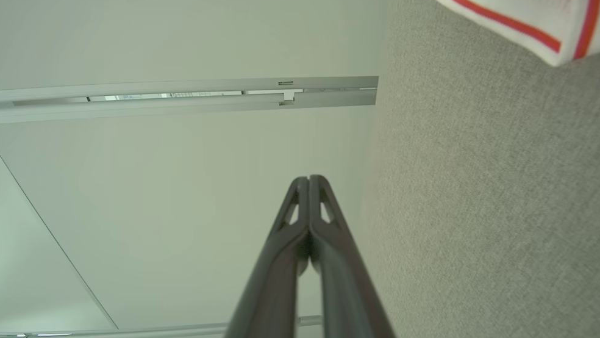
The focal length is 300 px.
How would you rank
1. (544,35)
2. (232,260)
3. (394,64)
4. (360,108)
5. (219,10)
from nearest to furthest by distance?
(544,35), (394,64), (219,10), (360,108), (232,260)

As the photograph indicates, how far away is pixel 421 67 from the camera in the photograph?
255 millimetres

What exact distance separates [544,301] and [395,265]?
198mm

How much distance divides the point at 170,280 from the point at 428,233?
0.98m

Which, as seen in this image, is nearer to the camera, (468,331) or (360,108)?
(468,331)

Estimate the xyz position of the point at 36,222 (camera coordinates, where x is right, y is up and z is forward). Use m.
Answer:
(-0.760, -0.156, 0.839)

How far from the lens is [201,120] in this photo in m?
0.71

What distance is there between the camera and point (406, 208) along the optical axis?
300 mm

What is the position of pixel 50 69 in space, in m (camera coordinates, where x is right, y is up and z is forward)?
(-0.545, 0.216, 0.626)

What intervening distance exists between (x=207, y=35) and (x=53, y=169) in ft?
1.78

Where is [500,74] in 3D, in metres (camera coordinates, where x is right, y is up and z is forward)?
(0.113, 0.054, 0.166)

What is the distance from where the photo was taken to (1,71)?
2.033 feet

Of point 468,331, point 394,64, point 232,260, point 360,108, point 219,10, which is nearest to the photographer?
point 468,331

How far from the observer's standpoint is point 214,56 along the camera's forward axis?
0.64 m

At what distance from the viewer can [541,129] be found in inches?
5.67

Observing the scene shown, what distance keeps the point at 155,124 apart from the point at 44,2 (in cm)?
31.1

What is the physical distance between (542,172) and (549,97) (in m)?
0.04

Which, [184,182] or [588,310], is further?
[184,182]

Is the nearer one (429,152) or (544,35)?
(544,35)

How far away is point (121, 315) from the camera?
43.61 inches

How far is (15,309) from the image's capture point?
105.5 cm

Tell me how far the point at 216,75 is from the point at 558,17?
25.37 inches

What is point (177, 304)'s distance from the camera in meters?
1.08
